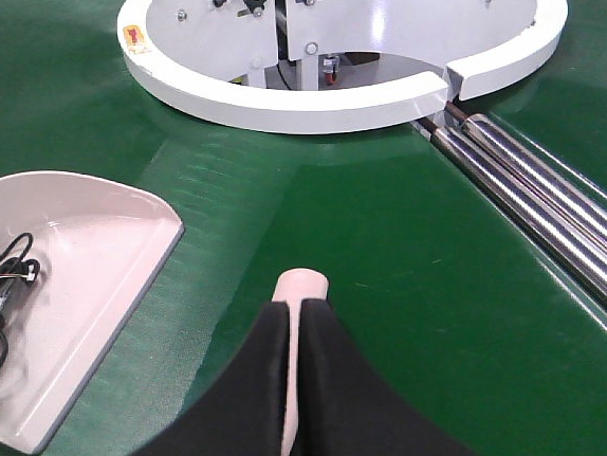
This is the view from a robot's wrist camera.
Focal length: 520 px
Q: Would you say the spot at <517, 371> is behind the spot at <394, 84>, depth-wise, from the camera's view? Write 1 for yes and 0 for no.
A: 0
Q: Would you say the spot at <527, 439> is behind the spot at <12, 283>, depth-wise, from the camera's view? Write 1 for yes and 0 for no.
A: 0
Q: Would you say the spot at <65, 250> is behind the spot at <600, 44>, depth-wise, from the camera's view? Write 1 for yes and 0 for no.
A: 0
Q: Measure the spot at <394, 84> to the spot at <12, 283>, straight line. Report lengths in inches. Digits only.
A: 17
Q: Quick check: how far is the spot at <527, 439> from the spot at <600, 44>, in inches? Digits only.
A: 24
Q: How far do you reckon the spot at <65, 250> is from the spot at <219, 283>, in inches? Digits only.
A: 6
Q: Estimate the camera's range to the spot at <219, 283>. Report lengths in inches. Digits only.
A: 18
